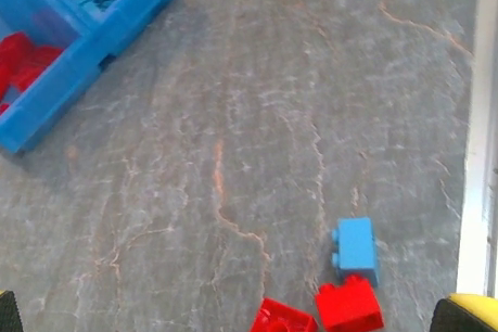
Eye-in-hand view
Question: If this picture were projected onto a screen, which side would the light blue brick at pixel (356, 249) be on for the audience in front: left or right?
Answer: Right

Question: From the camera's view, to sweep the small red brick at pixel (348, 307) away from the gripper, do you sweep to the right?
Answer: Yes

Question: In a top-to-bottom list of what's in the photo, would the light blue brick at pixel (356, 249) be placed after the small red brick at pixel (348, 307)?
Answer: No

